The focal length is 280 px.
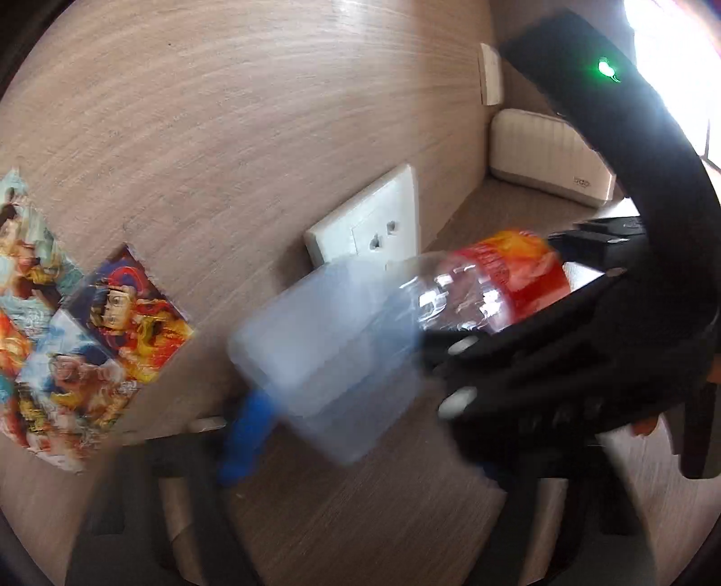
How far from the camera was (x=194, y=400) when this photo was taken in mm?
89

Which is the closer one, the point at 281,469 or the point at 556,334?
the point at 556,334

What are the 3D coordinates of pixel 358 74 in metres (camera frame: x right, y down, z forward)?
(-0.001, -0.103, 0.095)

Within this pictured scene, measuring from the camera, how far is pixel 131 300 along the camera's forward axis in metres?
0.060

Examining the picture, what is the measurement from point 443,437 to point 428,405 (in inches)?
0.78

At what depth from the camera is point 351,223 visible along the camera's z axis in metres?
0.118

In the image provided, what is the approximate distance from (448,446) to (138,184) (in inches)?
6.24

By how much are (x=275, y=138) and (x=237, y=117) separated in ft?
0.057

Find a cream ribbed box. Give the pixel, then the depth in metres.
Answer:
(545, 153), 0.240 metres

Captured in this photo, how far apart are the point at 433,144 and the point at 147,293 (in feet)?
0.639

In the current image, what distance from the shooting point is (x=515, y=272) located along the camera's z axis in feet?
0.389

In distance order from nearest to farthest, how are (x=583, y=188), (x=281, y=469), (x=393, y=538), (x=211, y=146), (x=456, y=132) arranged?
1. (x=211, y=146)
2. (x=393, y=538)
3. (x=281, y=469)
4. (x=456, y=132)
5. (x=583, y=188)

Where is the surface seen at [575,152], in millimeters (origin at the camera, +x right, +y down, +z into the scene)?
(247, -173, 213)

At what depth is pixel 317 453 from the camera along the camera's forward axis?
125mm

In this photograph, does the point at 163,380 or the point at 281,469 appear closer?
the point at 163,380

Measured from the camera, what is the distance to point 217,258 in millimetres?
82

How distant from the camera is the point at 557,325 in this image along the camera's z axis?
66 millimetres

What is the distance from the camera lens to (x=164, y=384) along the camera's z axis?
76 millimetres
